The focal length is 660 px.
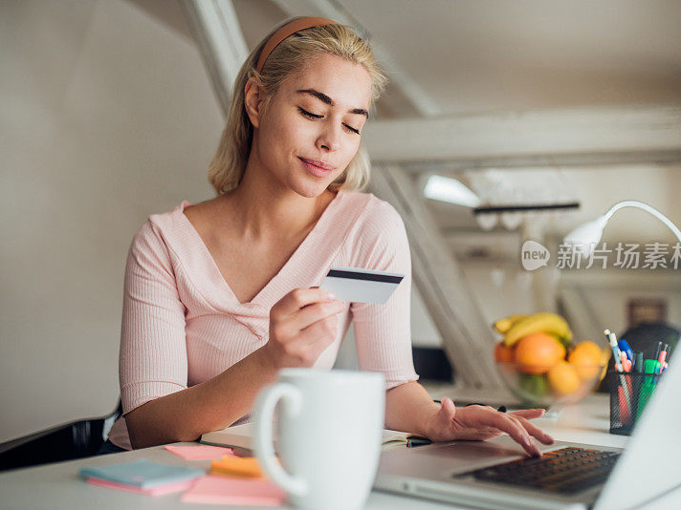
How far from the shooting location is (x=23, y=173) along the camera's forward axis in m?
2.29

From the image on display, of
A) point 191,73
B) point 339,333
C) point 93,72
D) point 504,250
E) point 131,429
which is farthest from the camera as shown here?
point 504,250

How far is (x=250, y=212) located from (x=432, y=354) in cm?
187

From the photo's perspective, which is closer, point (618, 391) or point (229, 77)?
point (618, 391)

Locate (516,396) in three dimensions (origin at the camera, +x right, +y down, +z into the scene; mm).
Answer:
(431, 346, 1609)

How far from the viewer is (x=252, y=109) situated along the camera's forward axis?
53.4 inches

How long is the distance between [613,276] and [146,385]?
19.5 ft

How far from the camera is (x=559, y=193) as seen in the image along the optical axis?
439 cm

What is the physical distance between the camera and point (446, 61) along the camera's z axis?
300 centimetres

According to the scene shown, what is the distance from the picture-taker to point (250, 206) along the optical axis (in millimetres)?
1356

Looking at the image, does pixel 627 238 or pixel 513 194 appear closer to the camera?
pixel 627 238

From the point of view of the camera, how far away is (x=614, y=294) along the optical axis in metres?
7.01

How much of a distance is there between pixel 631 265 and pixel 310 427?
78.0 inches

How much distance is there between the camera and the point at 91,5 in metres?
2.57

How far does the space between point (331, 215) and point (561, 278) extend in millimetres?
5107

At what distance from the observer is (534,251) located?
2.05 metres

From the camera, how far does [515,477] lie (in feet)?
2.06

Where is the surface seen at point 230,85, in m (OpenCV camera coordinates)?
(-0.33, -0.52, 2.02)

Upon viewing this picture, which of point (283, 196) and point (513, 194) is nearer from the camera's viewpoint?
point (283, 196)

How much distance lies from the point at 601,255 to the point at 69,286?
191 centimetres

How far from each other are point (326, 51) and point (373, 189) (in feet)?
3.52

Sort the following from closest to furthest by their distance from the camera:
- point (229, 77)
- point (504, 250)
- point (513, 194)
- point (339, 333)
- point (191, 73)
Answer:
point (339, 333)
point (229, 77)
point (191, 73)
point (513, 194)
point (504, 250)

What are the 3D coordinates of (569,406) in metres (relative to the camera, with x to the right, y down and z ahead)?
(0.52, 0.35, 1.50)
